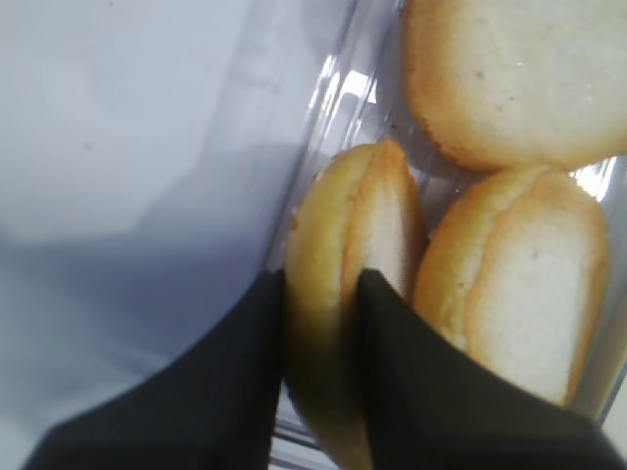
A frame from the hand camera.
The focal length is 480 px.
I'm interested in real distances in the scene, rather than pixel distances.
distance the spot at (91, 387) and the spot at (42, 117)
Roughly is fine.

Approx. 11 centimeters.

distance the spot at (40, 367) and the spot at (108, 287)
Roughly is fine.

Approx. 4 centimeters.

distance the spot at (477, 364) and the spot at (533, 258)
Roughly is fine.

Approx. 8 centimeters.

